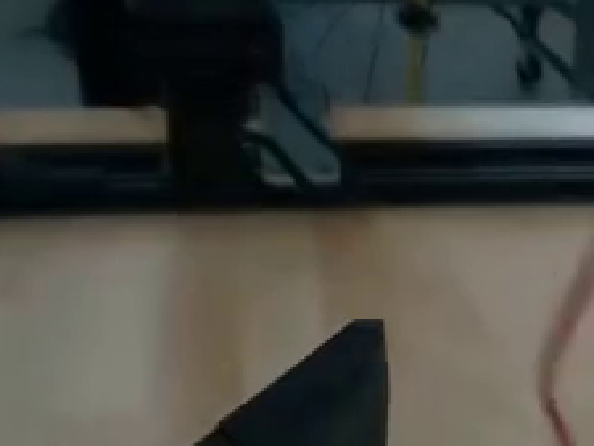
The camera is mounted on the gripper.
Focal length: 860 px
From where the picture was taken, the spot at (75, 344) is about 454 mm away.
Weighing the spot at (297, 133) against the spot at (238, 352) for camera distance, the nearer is the spot at (238, 352).
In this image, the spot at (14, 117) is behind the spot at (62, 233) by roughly 142 mm.
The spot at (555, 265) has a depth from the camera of 516 mm.
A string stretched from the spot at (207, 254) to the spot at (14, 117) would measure 252 mm.
